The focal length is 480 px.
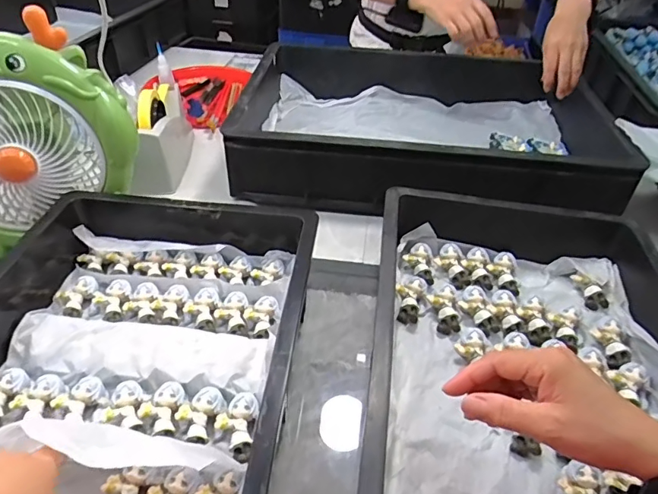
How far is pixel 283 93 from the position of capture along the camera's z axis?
0.946m

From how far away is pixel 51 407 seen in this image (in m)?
0.428

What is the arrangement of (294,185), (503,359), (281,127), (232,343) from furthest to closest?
(281,127) → (294,185) → (232,343) → (503,359)

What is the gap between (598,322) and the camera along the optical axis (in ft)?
1.767

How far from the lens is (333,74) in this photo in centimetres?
93.3

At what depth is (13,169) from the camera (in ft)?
1.750

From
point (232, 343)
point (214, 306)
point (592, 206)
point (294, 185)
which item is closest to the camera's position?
point (232, 343)

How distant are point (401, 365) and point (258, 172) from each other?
0.348 metres

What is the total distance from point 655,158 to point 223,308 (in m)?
0.595

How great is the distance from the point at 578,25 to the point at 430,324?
0.528m

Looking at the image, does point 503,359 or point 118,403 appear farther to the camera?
point 118,403

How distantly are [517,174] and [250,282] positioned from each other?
0.378 m

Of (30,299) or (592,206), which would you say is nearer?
(30,299)

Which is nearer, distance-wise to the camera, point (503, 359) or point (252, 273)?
point (503, 359)

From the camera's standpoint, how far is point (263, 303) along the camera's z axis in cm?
54.0

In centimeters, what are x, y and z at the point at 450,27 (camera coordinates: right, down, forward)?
(19.8, -35.8, 78.1)

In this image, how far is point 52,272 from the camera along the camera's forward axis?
55.6 cm

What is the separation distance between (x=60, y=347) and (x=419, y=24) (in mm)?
725

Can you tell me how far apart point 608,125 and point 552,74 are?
144 millimetres

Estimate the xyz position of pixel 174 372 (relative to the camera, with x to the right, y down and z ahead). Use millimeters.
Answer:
(-148, 120, 461)

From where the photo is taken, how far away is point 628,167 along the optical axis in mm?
589

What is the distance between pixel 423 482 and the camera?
1.349ft

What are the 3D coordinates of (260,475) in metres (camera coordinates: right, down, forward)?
(-0.048, 0.161, 0.339)
